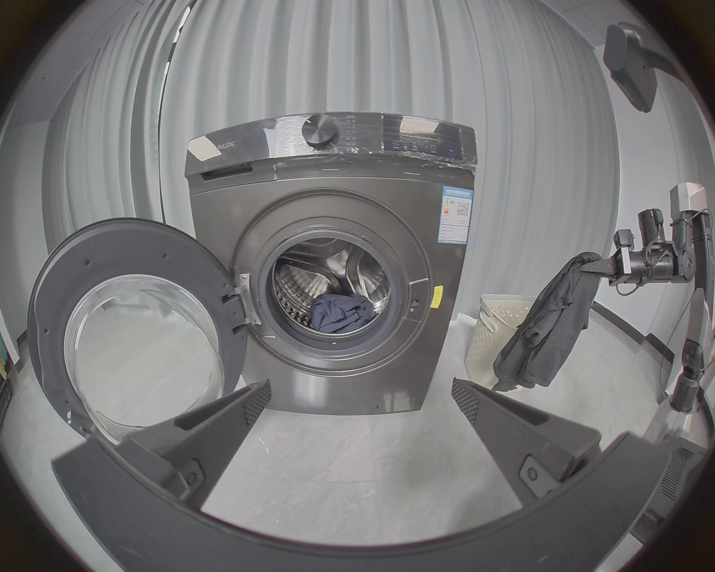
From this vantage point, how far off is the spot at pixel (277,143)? 27.8 centimeters.
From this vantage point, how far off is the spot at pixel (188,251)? 26.3 centimeters.
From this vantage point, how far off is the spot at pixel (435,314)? 43.2 centimeters.
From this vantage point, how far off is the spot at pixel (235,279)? 39.4 centimeters.
